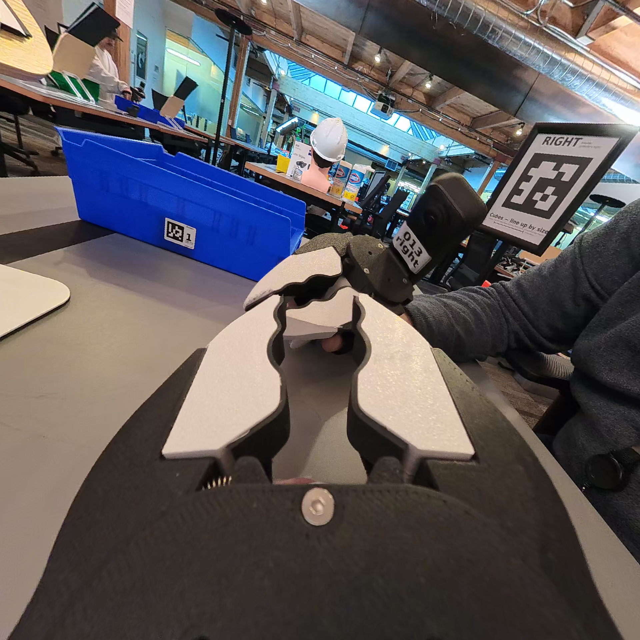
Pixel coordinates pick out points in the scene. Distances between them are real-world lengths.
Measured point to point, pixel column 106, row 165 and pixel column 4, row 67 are 6.3 inches apart.
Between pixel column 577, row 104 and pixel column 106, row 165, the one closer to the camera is pixel column 106, row 165.
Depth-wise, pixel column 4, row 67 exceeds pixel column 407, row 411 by 3.8 inches.
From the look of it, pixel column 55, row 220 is 13.2 inches from the camera.
